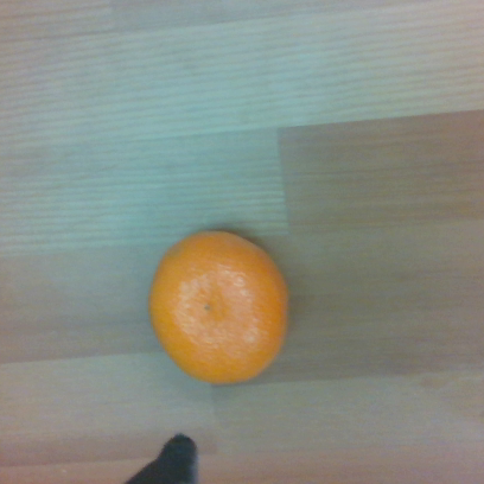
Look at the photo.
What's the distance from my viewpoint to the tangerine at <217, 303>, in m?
0.257

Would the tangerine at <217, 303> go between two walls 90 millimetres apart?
yes

